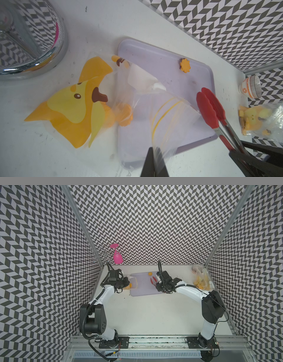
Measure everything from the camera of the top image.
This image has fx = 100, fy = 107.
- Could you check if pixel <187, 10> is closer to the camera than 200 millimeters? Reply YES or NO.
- NO
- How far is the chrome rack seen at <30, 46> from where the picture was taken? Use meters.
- Roughly 0.147 meters.
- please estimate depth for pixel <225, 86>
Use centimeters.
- Around 50.9 centimeters.
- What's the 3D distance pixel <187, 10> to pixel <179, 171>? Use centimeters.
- Close to 47.2 centimeters.
